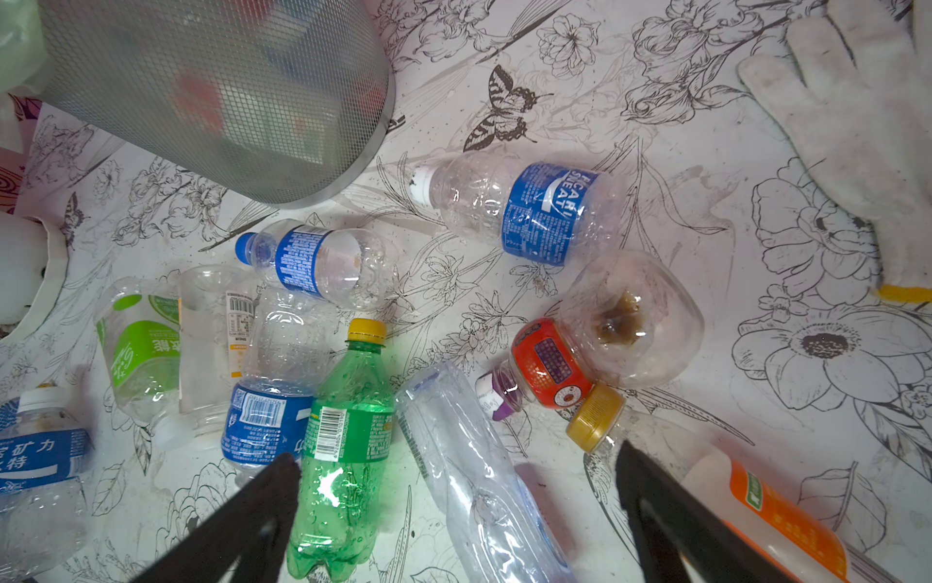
Taking max over x of the image's centre point and the white glove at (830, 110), which would be picked, the object or the centre? -> the object
If a card slides sideways across the lens and the white glove is still visible after the white-capped bottle at (548, 211) is hidden, which side did the card come from, right or left? -> left
Working leftmost-first in the camera view, which should be grasped before the other, the white-capped bottle at (548, 211) or the green bottle at (347, 440)? -> the green bottle
